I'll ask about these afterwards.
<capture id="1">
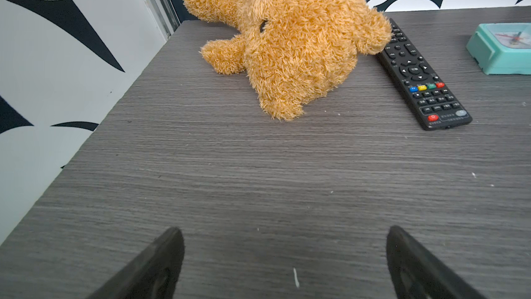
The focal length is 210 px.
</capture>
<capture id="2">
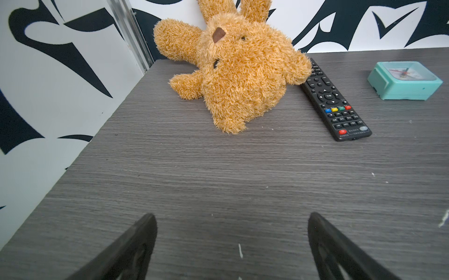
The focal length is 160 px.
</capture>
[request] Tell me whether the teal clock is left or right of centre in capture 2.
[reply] right
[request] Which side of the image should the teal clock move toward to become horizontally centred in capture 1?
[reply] left
